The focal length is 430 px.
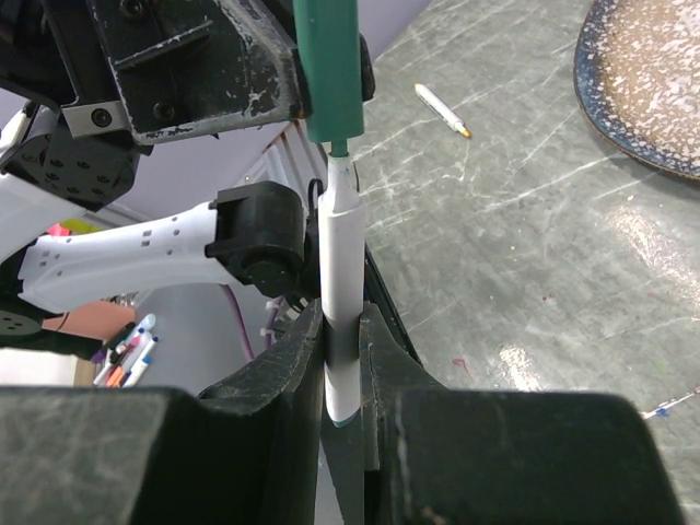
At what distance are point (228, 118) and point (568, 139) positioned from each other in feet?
1.076

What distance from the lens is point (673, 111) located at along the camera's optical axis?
300 millimetres

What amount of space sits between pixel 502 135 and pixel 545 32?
4.41 inches

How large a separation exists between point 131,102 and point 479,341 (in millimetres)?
293

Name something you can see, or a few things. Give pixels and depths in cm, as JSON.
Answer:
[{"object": "speckled plate", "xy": [645, 88], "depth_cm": 31.9}, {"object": "white pen", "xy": [337, 235], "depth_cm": 11.7}, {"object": "yellow-tipped pen", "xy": [442, 109], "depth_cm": 45.2}]

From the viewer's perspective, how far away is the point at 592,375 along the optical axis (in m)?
0.284

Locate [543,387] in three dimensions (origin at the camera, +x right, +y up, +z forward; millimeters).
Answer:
(130, -90, 301)

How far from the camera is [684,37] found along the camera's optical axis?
31.4 cm

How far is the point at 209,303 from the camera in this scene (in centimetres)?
62.4

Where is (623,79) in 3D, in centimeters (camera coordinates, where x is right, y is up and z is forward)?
(20.7, 14.1, 33.1)

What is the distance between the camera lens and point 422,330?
1.250 ft

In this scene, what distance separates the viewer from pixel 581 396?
0.113ft

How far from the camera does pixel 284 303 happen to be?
505 millimetres

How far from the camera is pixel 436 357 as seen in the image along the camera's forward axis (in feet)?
1.190

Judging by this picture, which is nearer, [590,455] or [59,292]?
[590,455]

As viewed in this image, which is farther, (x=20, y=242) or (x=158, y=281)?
(x=158, y=281)

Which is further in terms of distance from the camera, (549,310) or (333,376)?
(549,310)

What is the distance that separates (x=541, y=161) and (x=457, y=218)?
86mm
